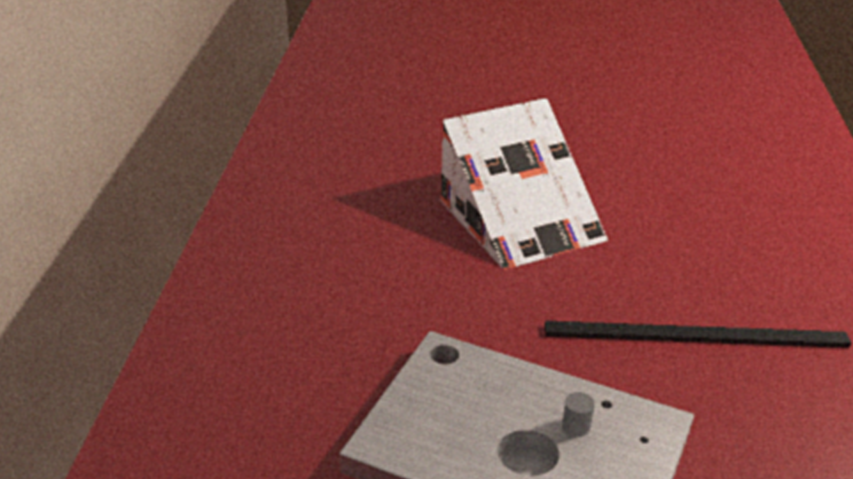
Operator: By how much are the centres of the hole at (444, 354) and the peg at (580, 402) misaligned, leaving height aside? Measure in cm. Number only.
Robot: 10.8
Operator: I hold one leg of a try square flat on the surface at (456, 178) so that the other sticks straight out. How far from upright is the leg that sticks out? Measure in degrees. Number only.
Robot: 89
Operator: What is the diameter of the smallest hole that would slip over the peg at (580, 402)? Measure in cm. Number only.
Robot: 1.9
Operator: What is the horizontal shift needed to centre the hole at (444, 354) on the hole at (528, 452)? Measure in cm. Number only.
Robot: 10.5
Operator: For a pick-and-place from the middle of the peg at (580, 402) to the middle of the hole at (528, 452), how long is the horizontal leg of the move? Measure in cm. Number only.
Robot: 4.1
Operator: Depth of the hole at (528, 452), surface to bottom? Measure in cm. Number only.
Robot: 1.6
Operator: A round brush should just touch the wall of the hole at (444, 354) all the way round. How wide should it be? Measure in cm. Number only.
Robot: 2.1
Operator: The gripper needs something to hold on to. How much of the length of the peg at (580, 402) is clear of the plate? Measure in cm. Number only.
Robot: 2.1
